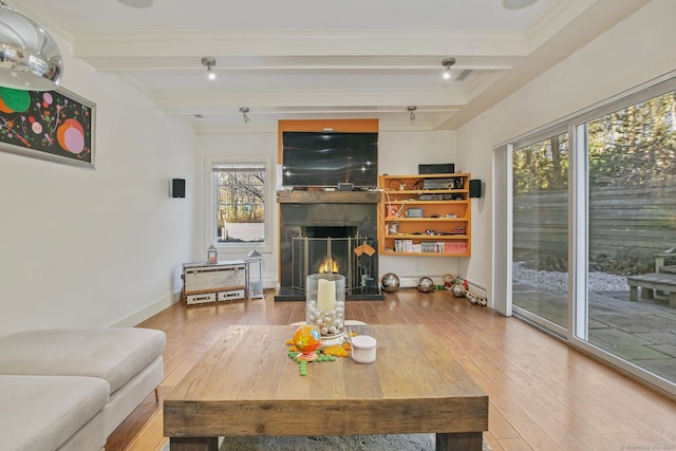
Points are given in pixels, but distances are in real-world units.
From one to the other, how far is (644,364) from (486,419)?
1963 millimetres

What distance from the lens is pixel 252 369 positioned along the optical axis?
1.43 meters

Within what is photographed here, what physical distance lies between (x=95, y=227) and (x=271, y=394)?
2688 mm

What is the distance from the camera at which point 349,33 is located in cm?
264

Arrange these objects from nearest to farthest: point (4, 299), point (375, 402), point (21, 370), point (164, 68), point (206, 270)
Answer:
point (375, 402) < point (21, 370) < point (4, 299) < point (164, 68) < point (206, 270)

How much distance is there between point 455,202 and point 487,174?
66 centimetres

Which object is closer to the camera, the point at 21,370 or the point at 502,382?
the point at 21,370

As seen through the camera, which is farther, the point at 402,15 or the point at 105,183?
the point at 105,183

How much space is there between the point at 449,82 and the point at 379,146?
1684 mm

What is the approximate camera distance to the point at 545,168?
10.9 ft

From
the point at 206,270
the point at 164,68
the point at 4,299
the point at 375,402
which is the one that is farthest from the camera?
the point at 206,270

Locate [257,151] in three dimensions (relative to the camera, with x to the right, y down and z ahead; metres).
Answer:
(-1.34, -1.23, 5.20)

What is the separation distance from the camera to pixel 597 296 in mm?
2674

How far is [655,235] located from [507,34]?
6.32 ft

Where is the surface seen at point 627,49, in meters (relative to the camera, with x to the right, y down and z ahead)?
(2.06, -1.26, 2.22)

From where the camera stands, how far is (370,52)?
267 centimetres

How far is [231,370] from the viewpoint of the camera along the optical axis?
4.66 feet

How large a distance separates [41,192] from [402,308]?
3.75m

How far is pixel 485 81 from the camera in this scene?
3449 millimetres

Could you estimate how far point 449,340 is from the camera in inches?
118

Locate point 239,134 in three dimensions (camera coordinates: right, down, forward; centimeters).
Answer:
(-164, -151, 520)

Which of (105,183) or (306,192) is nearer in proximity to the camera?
(105,183)

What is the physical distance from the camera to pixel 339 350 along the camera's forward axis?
1.57 metres
